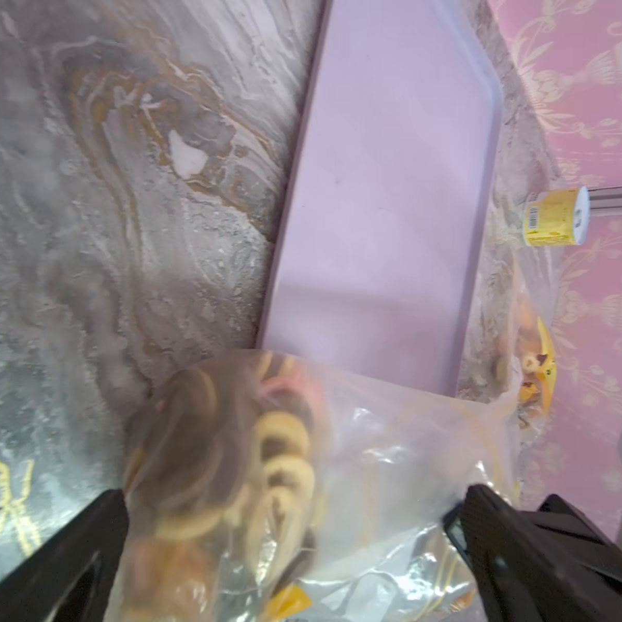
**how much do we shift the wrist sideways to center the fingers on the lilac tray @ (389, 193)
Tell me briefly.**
Just about 3.0 inches to the right.

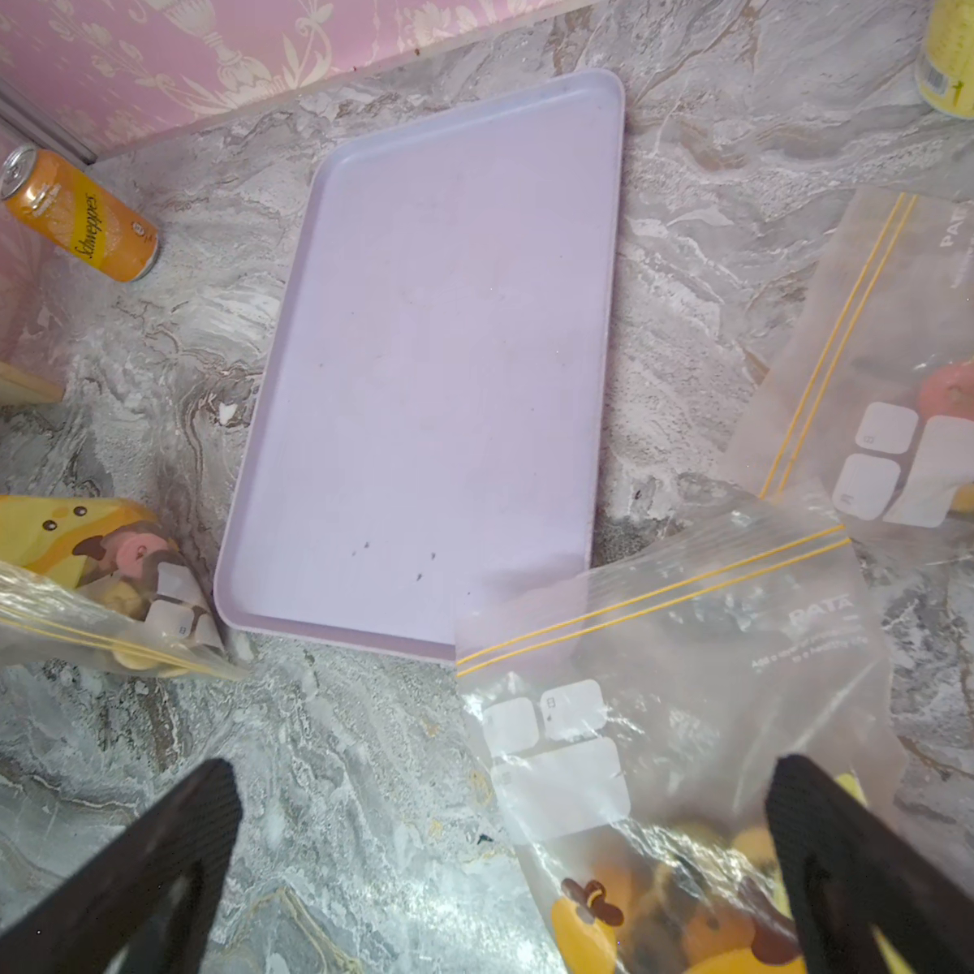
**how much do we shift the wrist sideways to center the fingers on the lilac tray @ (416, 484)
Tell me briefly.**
Just about 2.1 inches to the left.

